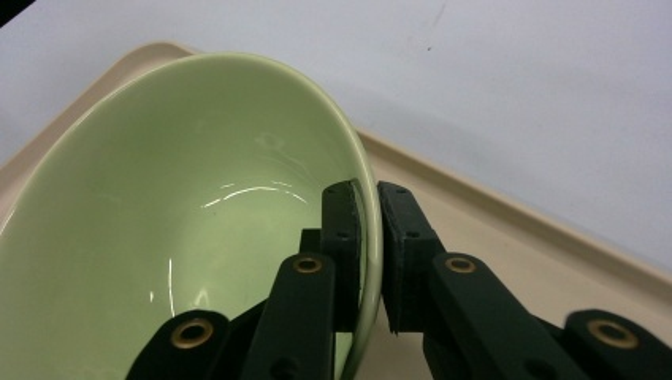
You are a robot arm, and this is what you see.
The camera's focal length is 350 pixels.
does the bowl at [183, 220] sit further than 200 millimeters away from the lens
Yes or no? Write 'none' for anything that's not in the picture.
no
